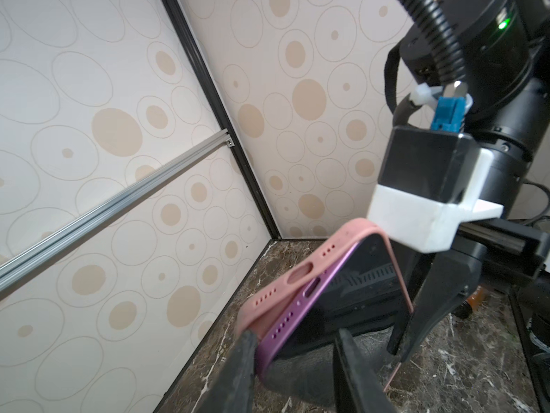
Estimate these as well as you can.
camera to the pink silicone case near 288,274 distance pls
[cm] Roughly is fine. 10 centimetres.
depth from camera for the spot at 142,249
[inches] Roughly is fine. 25 inches.
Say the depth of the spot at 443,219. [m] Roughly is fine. 0.09 metres.
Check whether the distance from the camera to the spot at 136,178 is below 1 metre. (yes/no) Yes.
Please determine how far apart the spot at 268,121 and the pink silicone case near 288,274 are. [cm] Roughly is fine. 74 centimetres.
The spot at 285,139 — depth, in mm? 783 millimetres.
